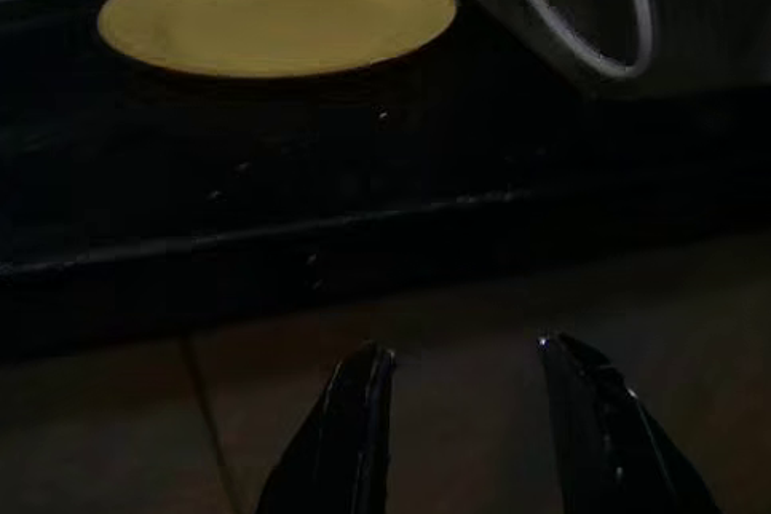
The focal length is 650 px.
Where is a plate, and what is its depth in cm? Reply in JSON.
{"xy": [273, 13], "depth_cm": 43.2}
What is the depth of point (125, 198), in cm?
24.1
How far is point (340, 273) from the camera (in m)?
0.24
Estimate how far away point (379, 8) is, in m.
0.44
